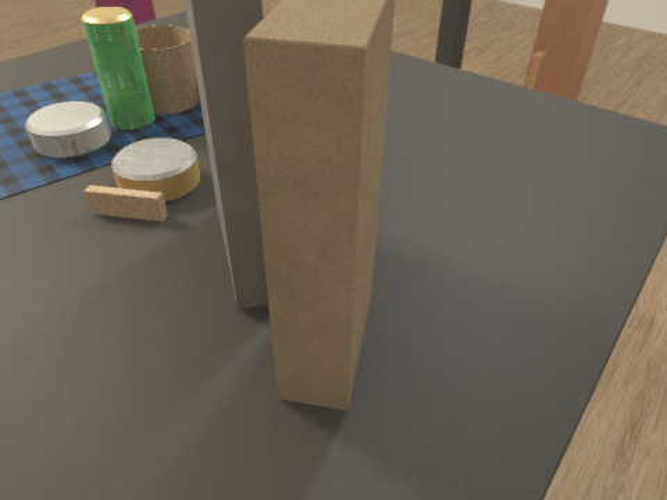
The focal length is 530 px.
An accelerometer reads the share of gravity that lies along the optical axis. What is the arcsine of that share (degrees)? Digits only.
40

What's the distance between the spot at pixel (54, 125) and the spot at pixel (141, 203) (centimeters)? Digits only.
18

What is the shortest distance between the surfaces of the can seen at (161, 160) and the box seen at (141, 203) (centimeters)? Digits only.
1

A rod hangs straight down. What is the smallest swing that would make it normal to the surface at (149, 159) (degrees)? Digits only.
0

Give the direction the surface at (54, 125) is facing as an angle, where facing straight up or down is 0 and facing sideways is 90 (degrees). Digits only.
2

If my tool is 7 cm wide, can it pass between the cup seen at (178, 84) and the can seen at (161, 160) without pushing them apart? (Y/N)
Y

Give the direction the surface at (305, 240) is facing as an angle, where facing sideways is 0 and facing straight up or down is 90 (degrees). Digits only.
0

